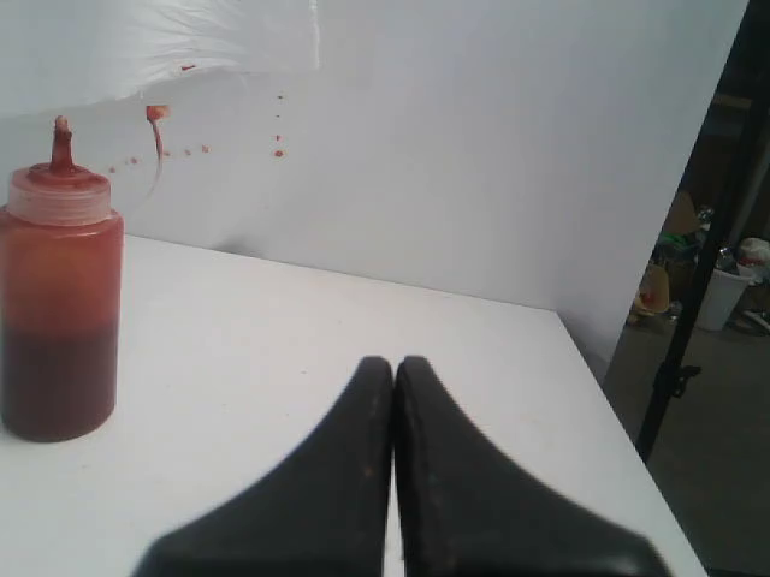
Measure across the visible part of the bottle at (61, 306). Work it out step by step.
True span: about 21.2 cm
Endpoints: (61, 117), (61, 440)
Span in pixels = 440 - 117 = 323 px
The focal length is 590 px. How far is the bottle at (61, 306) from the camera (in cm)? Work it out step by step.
Distance = focal length * true span / span in pixels = 590 * 21.2 / 323 = 38.7 cm
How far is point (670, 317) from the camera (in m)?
2.859
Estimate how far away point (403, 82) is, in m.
0.644
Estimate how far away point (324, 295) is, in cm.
69.3
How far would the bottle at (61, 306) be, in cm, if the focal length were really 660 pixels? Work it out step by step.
Distance = focal length * true span / span in pixels = 660 * 21.2 / 323 = 43.3 cm
